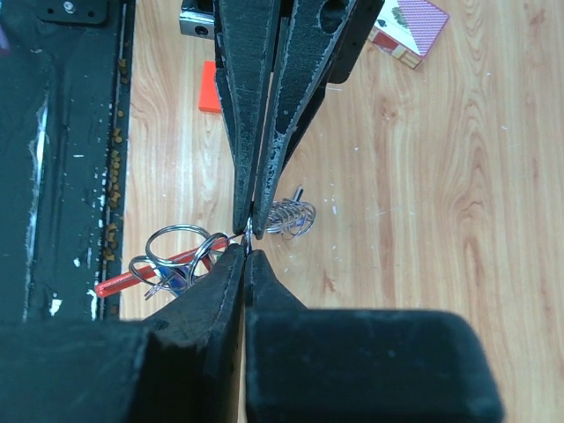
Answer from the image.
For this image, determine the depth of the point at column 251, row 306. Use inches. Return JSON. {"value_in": 3.5}
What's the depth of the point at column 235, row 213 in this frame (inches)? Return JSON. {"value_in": 5.4}
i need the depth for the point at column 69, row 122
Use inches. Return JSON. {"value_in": 14.4}
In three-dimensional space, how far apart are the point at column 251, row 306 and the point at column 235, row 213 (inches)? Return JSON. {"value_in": 2.2}
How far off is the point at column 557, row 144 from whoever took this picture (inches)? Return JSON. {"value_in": 17.4}
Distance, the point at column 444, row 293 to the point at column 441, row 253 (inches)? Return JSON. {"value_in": 1.6}
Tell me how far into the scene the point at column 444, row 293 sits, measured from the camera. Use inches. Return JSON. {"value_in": 15.8}
